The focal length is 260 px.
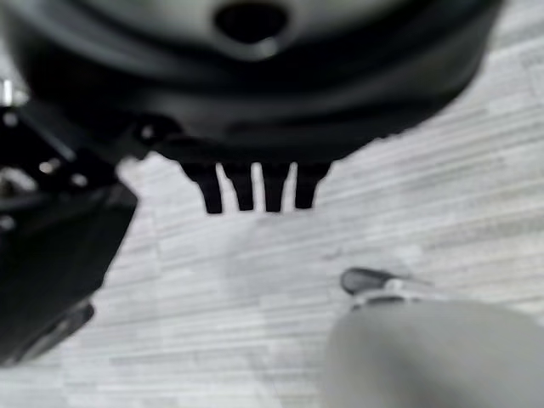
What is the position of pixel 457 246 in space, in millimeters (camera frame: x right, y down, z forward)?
(377, 67, 518)

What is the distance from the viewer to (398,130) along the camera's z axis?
0.207ft

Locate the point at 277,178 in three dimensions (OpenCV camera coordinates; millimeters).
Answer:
(3, -16, 118)

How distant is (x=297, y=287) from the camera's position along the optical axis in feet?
2.025

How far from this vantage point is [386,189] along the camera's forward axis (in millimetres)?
555

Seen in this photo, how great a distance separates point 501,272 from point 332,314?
341 millimetres

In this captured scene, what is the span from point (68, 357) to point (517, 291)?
1.339m

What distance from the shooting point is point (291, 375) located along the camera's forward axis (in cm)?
62.0

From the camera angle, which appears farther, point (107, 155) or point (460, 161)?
point (460, 161)

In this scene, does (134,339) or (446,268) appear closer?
(446,268)

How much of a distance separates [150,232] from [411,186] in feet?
2.429

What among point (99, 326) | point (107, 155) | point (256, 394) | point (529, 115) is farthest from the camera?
point (99, 326)

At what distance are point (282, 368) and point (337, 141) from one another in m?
0.690

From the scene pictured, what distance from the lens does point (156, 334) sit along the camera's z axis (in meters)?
0.783

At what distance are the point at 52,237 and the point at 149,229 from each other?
815 millimetres

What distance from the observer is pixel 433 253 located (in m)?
0.529

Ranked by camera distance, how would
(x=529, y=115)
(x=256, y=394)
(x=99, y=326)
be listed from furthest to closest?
1. (x=99, y=326)
2. (x=256, y=394)
3. (x=529, y=115)

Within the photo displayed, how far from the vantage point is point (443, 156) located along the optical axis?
531 millimetres

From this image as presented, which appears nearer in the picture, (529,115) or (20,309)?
(20,309)

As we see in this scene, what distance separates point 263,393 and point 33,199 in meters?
0.745

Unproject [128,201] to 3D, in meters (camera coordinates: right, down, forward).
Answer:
(-0.044, -0.003, 0.079)

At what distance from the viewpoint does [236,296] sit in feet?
2.243

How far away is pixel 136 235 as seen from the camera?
32.62 inches
